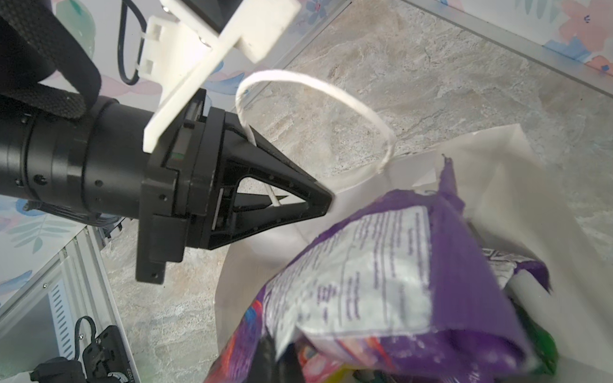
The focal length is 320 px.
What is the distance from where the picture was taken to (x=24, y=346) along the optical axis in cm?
55.1

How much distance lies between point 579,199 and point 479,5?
0.305 meters

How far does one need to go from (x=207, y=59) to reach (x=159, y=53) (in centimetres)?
3.0

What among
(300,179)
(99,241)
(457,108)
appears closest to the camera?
(300,179)

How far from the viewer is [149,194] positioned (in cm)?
12.5

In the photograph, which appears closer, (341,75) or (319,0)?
(341,75)

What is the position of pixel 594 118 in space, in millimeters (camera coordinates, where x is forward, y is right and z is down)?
(409, 340, -83)

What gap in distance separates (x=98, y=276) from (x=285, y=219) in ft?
1.742

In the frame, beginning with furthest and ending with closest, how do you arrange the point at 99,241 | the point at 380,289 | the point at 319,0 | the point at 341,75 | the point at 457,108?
1. the point at 319,0
2. the point at 99,241
3. the point at 341,75
4. the point at 457,108
5. the point at 380,289

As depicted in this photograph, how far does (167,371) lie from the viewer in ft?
1.499

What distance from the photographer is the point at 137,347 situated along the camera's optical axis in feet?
1.589

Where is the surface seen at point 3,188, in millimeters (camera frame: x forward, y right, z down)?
(137, -144, -2)

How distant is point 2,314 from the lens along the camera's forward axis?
59.5 centimetres

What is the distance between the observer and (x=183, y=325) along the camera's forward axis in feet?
1.555

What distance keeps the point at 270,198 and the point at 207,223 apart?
51 mm

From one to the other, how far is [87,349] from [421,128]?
614 mm

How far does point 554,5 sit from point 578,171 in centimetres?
20.2

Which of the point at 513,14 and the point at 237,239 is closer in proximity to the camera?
the point at 237,239

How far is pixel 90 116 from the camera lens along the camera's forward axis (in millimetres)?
144

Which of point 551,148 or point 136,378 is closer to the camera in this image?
point 551,148

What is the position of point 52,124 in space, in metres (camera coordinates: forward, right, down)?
(0.136, -0.119, -0.030)

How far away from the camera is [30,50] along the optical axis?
115 mm

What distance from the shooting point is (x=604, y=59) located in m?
0.429
